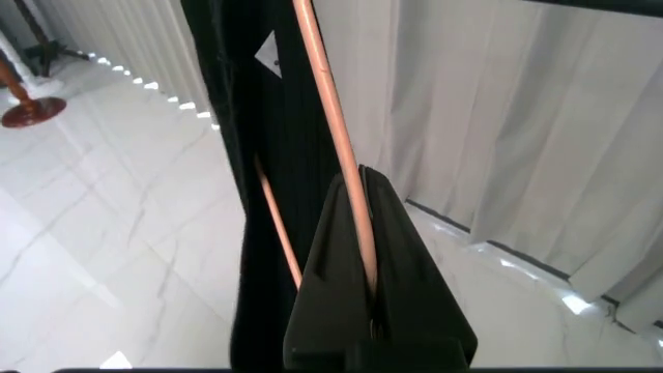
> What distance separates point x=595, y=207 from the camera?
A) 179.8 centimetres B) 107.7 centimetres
B
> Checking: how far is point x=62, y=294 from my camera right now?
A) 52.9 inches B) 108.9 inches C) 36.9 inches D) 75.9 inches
A
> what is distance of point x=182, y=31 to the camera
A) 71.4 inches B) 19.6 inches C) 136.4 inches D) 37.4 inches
A
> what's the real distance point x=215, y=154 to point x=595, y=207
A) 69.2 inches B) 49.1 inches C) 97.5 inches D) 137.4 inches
A
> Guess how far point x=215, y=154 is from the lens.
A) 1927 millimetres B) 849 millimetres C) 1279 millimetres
A
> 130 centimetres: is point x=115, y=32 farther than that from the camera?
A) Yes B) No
A
